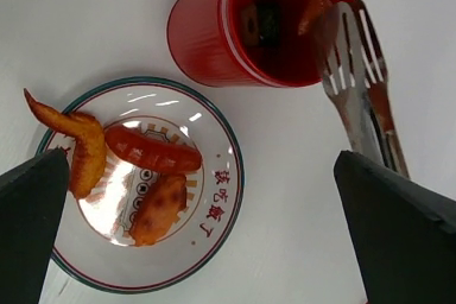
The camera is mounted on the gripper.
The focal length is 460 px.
which way must the plate seen at x=94, y=248 travel sideways to end up centred in the photo? Return JSON.
Answer:
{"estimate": "right"}
To back off from the red sausage, should the gripper slide right or left? Return JSON.
Answer:
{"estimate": "right"}
quick one: in the image, would the plate seen at x=94, y=248 go down or up to get to the red sausage? Return JSON.
Answer:
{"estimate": "up"}
Is the gripper's fingertip position short of the red sausage after moving 0.07 m forward? Return JSON.
Answer:
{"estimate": true}
